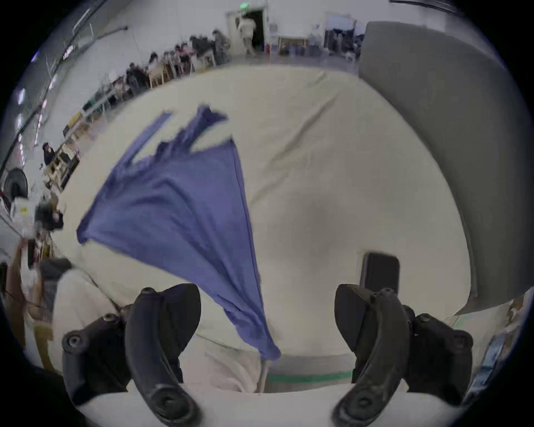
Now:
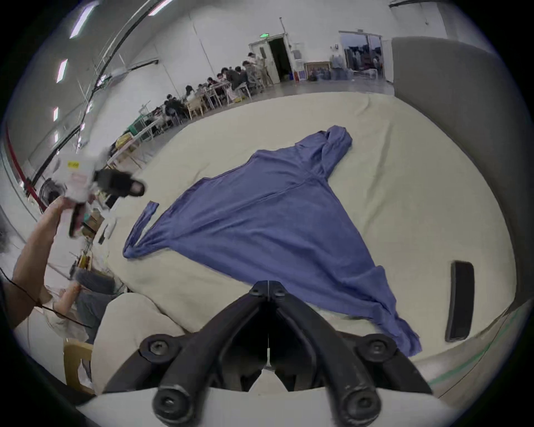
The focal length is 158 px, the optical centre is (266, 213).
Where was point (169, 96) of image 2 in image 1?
[132, 64]
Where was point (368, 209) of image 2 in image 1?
[266, 182]
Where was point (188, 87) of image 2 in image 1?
[153, 55]
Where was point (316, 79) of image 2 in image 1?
[288, 53]
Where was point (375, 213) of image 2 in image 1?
[273, 187]
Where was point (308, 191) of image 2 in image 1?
[211, 164]
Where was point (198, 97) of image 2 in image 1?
[161, 65]
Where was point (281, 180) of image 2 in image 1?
[192, 153]
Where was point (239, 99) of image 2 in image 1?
[202, 68]
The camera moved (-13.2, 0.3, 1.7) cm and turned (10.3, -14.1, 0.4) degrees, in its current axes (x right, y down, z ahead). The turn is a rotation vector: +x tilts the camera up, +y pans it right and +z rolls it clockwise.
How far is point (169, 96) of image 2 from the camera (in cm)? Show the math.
Same point in image 1: (132, 64)
Lens distortion: too large to triangulate
Depth ≈ 388.7 cm
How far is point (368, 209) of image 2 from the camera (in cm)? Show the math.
Same point in image 1: (266, 182)
Lens distortion: too large to triangulate
Depth ≈ 27.7 cm
